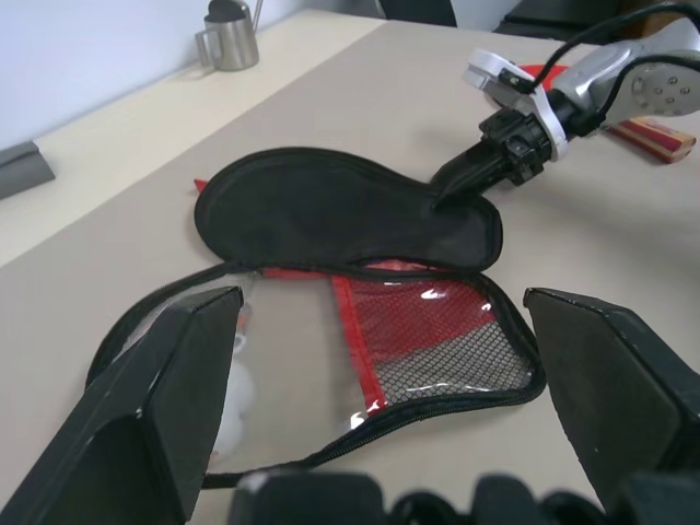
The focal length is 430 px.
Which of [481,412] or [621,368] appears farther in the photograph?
[481,412]

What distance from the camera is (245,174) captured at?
0.423 m

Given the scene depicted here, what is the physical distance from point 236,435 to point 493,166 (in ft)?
0.924

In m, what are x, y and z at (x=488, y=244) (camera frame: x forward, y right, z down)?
(0.337, 0.109, -0.019)

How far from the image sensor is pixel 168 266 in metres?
0.350

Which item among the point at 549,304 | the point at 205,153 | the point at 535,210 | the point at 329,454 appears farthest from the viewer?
the point at 205,153

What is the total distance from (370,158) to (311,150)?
0.061 meters

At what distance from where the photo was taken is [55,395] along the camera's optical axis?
0.270 m

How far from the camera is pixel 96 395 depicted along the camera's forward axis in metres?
0.061

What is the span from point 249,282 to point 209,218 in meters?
0.091

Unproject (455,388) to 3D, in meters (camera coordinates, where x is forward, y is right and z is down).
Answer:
(0.256, 0.063, 0.072)

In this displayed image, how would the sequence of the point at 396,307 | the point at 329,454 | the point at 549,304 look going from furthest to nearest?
the point at 396,307
the point at 329,454
the point at 549,304

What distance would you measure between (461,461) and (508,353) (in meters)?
0.077

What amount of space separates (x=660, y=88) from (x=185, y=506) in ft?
1.282

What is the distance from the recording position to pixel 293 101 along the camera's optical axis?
0.564 metres

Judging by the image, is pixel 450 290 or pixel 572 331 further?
pixel 450 290

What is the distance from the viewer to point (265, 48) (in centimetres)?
71.5

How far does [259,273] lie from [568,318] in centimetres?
27.3

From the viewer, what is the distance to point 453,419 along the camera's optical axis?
24.5cm

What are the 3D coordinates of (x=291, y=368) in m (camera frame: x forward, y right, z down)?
(0.279, -0.037, 0.064)

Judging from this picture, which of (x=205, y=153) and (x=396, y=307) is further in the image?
(x=205, y=153)

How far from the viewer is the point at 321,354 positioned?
28.4 centimetres

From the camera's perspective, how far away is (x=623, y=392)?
0.223 feet
